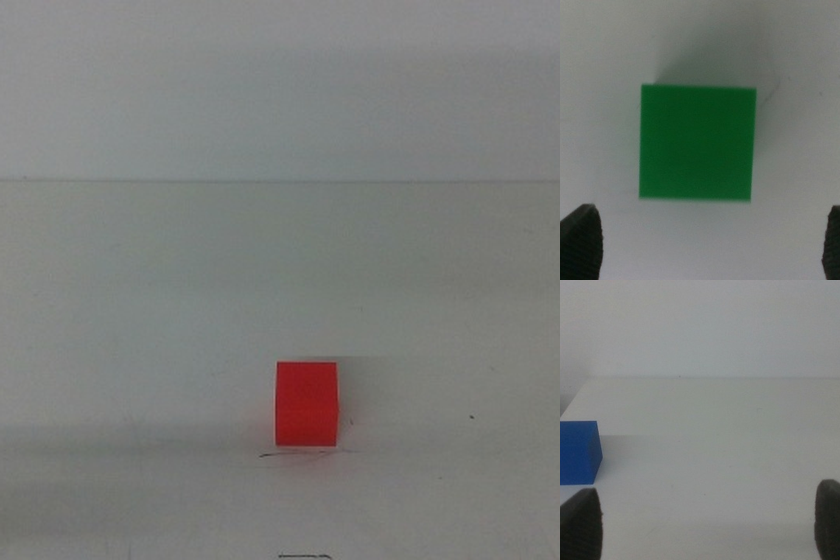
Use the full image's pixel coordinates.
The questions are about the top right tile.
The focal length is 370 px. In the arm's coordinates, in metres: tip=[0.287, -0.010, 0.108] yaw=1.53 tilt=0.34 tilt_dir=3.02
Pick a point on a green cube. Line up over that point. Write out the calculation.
Green cube: pixel (696, 141)
Where the gripper would land: (704, 208)
Error right in the picture ~ -0.003 m
Error up in the picture ~ 0.028 m
Picture right, in the arm's axes = (cos(yaw), sin(yaw)) = (cos(1.53), sin(1.53)) = (0.041, 0.999)
Picture up, in the arm's axes = (-sin(yaw), cos(yaw)) = (-0.999, 0.041)
Move = error right * picture right + error up * picture up = -0.003 * (0.041, 0.999) + 0.028 * (-0.999, 0.041) = (-0.028, -0.002) m
Goal = tip + move = (0.287, -0.010) + (-0.028, -0.002) = (0.259, -0.012) m
Length of the move = sqrt((-0.028)**2 + (-0.002)**2) = 0.028 m
Lined up to begin with (within 0.02 m)? 0.028 >= 0.02, so no
